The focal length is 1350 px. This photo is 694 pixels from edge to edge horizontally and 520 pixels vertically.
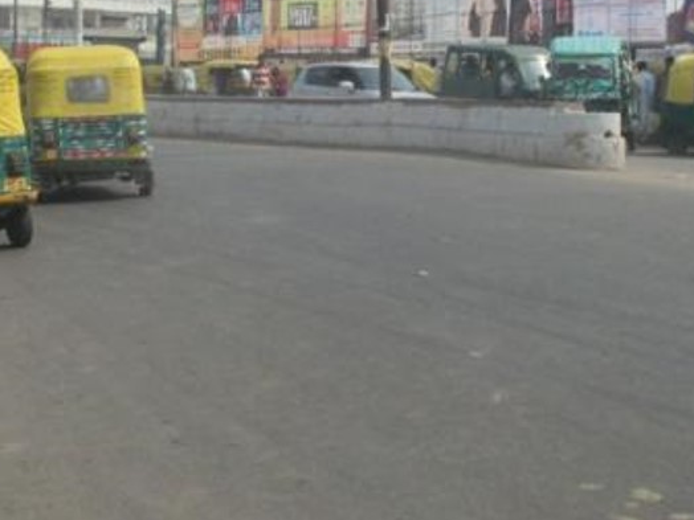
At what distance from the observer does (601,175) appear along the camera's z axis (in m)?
19.3

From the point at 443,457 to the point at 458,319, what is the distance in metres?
2.97

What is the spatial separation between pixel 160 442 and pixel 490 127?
1683 cm

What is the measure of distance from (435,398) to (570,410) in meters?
0.73

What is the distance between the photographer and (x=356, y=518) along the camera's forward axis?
17.6 ft

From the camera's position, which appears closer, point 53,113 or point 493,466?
point 493,466

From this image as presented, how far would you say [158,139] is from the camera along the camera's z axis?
3310 centimetres

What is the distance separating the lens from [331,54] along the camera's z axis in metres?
48.9

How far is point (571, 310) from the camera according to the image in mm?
9118

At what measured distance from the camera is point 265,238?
521 inches

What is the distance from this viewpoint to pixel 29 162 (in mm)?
14452

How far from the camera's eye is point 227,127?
31.6m

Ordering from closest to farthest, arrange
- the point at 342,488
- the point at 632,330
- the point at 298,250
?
the point at 342,488, the point at 632,330, the point at 298,250

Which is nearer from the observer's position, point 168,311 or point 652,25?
point 168,311

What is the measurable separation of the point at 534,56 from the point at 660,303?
19.2 meters

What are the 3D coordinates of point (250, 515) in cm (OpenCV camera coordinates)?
(-38, 100, 546)

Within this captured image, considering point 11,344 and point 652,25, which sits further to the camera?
point 652,25

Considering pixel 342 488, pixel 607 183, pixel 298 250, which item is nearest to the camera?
pixel 342 488

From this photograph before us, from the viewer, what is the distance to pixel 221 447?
6385mm

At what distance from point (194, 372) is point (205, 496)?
2.24 meters

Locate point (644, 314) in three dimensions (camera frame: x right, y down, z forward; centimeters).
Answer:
(195, 35, 889)

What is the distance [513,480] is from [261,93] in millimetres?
35287

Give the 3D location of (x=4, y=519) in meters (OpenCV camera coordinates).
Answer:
(-1.37, 1.03, 5.55)
